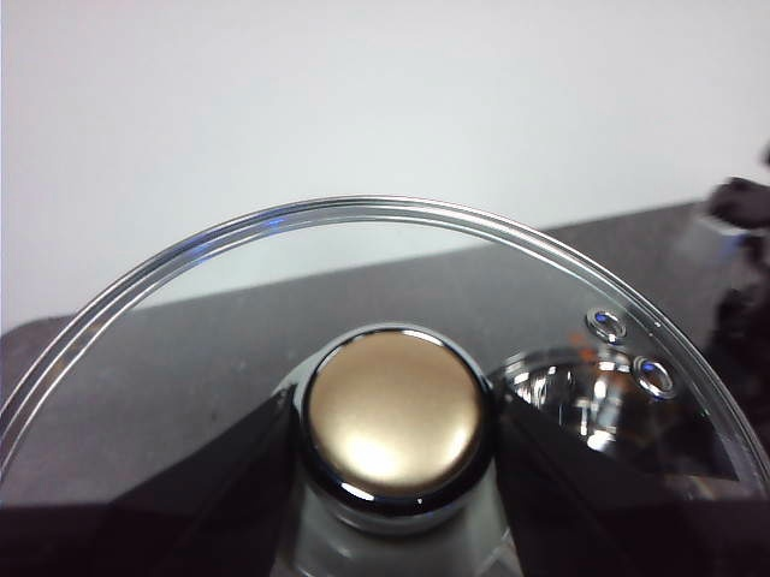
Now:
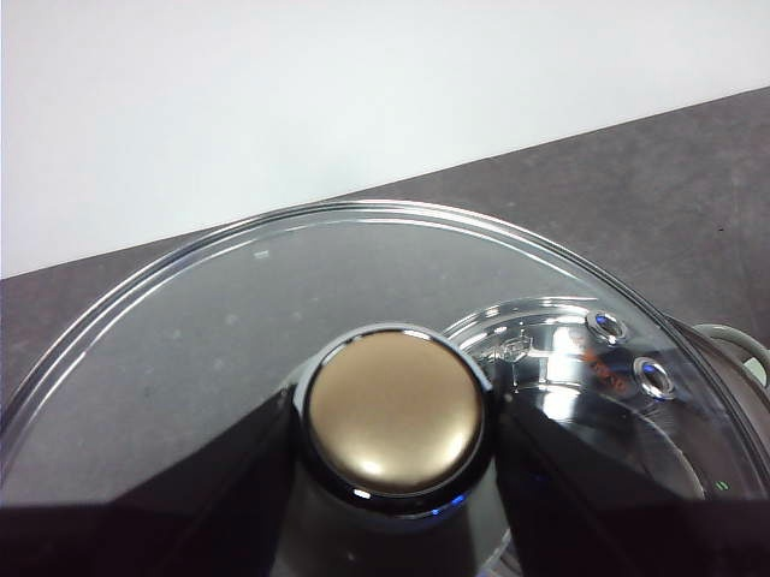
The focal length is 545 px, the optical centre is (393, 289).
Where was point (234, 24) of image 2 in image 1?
[310, 100]
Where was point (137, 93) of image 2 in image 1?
[222, 154]
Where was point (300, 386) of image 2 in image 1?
moved
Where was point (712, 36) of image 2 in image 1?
[740, 122]
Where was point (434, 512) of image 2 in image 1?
moved
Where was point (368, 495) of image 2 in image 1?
moved
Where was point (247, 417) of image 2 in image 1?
on the gripper
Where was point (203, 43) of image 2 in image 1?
[283, 115]
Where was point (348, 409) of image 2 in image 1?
moved
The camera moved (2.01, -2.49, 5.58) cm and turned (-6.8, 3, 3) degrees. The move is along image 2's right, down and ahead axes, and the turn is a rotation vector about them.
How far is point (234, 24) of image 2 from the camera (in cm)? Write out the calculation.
Match in image 1: (310, 100)
Lens distortion: small
Corrected for the turn = (310, 100) rotated by (6.8, -3, -3) degrees = (263, 27)
Disparity in x = 263 - 234 = 29 px
Pixels from centre = 263 - 393 = -130 px
Depth = (focal length × move right - pixels from centre × move ahead) / disparity = (545 × 2.01 - (-130) × 5.58) / 29 = (1095.45 - (-725.4)) / 29 = 1820.85 / 29 = 62.8 cm
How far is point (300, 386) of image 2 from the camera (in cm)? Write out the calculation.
Match in image 1: it moved, so can't triangulate
Estimated depth ≈ 11.4 cm
